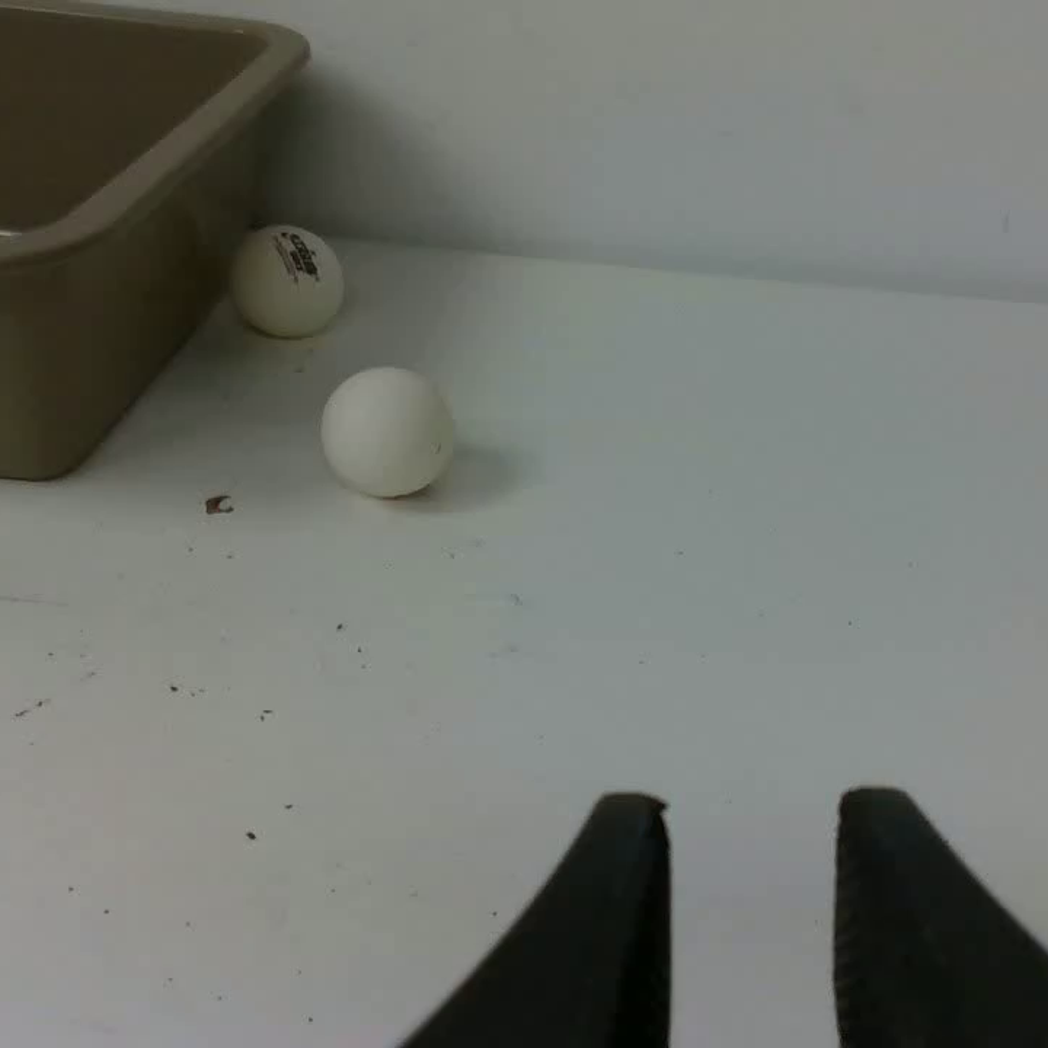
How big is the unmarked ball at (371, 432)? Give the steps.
Real span ≈ 4.0 cm
Edge pixels: (322, 432), (454, 432)
Span in the image = 454 − 322 = 132 px
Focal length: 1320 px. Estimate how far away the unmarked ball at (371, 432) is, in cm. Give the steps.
Distance = focal length × real span / span in the image = 1320 × 4.0 / 132 = 40.0 cm
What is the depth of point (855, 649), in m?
0.383
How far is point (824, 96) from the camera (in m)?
0.550
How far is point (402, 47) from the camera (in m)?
0.542
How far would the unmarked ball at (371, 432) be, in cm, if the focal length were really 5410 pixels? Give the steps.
Distance = focal length × real span / span in the image = 5410 × 4.0 / 132 = 163.9 cm
